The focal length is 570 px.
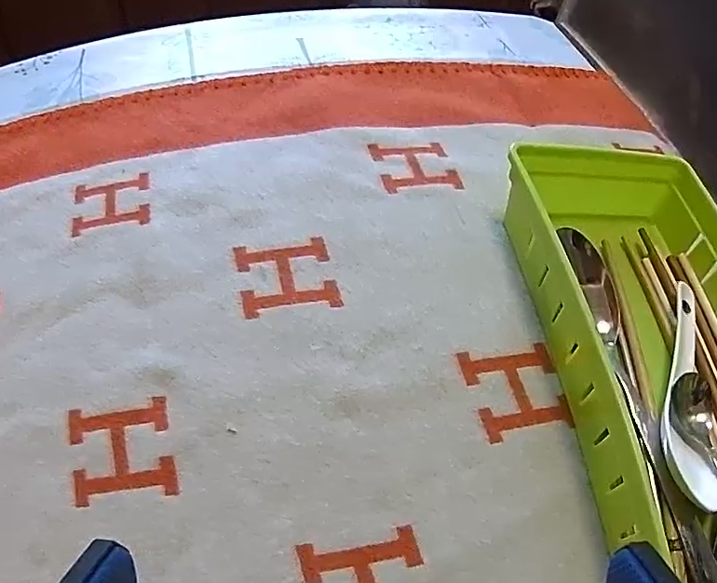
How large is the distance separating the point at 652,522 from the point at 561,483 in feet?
0.175

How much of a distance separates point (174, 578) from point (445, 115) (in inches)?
12.18

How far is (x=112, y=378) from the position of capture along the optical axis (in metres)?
0.236

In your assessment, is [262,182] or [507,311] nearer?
[507,311]

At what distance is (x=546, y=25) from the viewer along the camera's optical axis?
48.6cm

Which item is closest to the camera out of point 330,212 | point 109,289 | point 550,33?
point 109,289

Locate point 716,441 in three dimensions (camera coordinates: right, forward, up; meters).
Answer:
(0.169, 0.225, -0.064)

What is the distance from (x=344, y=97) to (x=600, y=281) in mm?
206

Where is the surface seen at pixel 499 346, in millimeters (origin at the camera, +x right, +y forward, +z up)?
(65, 258, -25)

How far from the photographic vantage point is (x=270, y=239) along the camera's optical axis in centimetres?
28.8

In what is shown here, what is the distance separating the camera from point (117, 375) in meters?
0.237

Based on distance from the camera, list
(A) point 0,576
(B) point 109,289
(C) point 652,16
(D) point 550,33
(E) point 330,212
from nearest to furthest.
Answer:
1. (A) point 0,576
2. (B) point 109,289
3. (E) point 330,212
4. (D) point 550,33
5. (C) point 652,16

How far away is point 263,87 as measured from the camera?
0.371 m

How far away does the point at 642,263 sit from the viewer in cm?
29.1

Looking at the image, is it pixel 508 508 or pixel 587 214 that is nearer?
pixel 508 508

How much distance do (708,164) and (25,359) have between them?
80.6 cm

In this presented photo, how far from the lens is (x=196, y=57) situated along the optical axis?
0.405 meters

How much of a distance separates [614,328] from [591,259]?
3.4 centimetres

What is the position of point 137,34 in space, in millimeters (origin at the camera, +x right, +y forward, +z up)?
(-185, 431, 226)

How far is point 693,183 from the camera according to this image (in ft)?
0.931

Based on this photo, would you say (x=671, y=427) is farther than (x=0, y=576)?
Yes

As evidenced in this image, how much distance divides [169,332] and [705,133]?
0.749 metres

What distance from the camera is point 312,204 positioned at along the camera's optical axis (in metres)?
0.305
